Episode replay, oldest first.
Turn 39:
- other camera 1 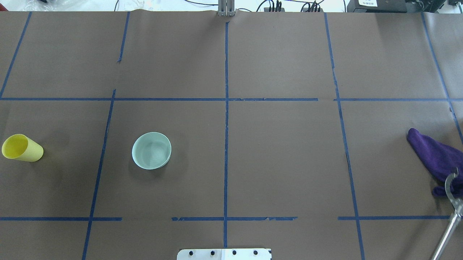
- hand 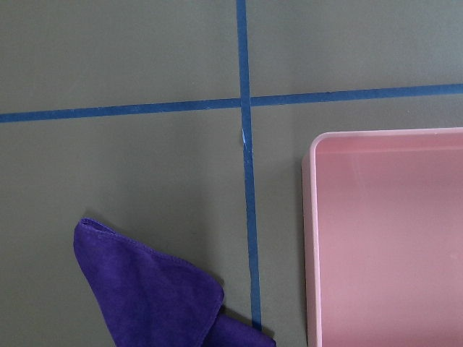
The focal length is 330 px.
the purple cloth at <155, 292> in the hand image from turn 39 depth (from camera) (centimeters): 35.9
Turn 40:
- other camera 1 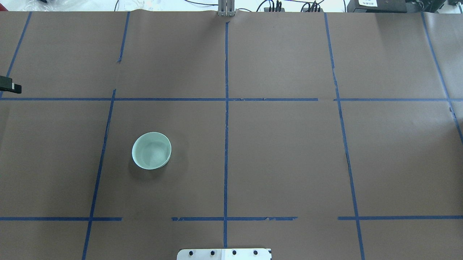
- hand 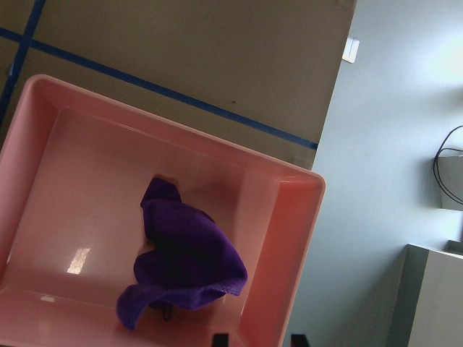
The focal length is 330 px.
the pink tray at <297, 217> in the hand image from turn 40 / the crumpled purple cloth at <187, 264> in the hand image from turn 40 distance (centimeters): 15.3
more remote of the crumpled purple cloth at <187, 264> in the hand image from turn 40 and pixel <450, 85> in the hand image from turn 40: pixel <450, 85> in the hand image from turn 40
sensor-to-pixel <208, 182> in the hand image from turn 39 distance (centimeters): 36.5
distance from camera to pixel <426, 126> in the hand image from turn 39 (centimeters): 35.2
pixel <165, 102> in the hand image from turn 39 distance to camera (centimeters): 36.7
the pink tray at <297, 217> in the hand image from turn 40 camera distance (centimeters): 41.8
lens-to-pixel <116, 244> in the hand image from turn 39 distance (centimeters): 36.2
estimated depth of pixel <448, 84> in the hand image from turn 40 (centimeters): 154.4
